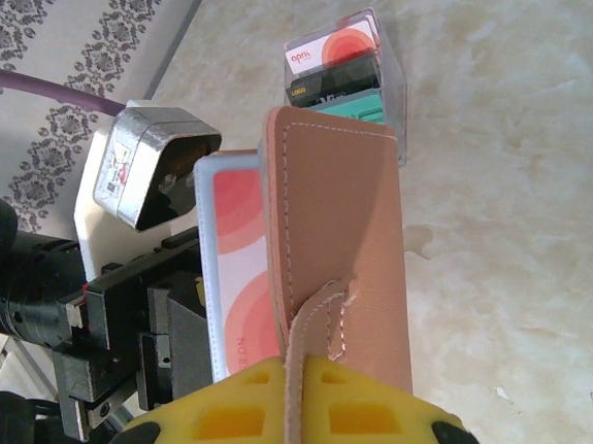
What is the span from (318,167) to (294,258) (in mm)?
25

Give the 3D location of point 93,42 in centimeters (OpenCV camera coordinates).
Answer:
(-32.9, -29.1, 64.9)

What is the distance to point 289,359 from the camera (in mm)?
79

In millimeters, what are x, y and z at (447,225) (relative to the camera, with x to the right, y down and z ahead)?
(120, 3, 324)

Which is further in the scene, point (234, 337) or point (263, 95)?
point (263, 95)

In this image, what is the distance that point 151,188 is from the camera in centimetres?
14.9

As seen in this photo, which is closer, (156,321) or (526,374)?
(156,321)

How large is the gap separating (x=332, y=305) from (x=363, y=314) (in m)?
0.018

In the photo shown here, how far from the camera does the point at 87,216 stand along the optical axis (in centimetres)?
16.1

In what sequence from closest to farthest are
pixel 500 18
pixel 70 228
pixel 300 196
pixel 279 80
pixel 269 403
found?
pixel 269 403 < pixel 300 196 < pixel 500 18 < pixel 279 80 < pixel 70 228

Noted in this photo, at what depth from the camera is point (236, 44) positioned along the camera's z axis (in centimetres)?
58.7

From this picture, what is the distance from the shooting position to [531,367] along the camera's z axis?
0.260 m

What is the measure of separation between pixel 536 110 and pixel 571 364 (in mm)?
188

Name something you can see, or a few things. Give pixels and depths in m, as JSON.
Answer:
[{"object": "tan card holder", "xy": [342, 223], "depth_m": 0.115}, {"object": "red credit card", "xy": [234, 268], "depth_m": 0.130}]

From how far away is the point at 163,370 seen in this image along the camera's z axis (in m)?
0.170

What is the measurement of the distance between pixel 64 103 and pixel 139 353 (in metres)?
0.611

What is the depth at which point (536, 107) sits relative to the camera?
0.318 metres

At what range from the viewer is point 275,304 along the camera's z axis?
0.094m
